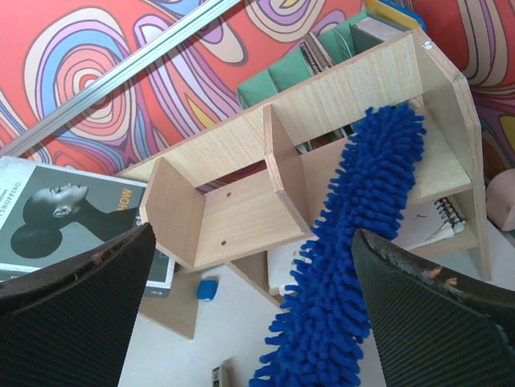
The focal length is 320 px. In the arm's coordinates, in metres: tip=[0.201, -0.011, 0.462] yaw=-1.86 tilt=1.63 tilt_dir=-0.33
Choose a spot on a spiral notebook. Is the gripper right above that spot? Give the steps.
Spiral notebook: pixel (428, 223)
Spot straight below the gripper: (367, 355)
Offset right in the image ≈ 0.097 m
Offset up in the image ≈ 0.189 m
Image right, in the arm's axes = (cos(yaw), sin(yaw)) = (cos(-1.86), sin(-1.86)) = (-0.285, -0.958)
Image up, in the arm's axes = (-sin(yaw), cos(yaw)) = (0.958, -0.285)
Move = offset right * image right + offset up * image up = 0.097 * (-0.285, -0.958) + 0.189 * (0.958, -0.285) = (0.153, -0.147) m
Goal = tip + move = (0.201, -0.011) + (0.153, -0.147) = (0.354, -0.158) m
Length of the move = sqrt(0.153^2 + (-0.147)^2) = 0.212 m
Lined up (within 0.02 m)? 0.212 >= 0.02, so no
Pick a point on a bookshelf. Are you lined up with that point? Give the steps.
Bookshelf: pixel (267, 210)
Spot straight below the gripper: (367, 355)
Offset right in the image ≈ -0.098 m
Offset up in the image ≈ 0.215 m
Image right, in the arm's axes = (cos(yaw), sin(yaw)) = (cos(-1.86), sin(-1.86)) = (-0.285, -0.958)
Image up, in the arm's axes = (-sin(yaw), cos(yaw)) = (0.958, -0.285)
Move = offset right * image right + offset up * image up = -0.098 * (-0.285, -0.958) + 0.215 * (0.958, -0.285) = (0.234, 0.033) m
Goal = tip + move = (0.201, -0.011) + (0.234, 0.033) = (0.435, 0.022) m
Length of the move = sqrt(0.234^2 + 0.033^2) = 0.236 m
Lined up (within 0.02 m)? 0.236 >= 0.02, so no
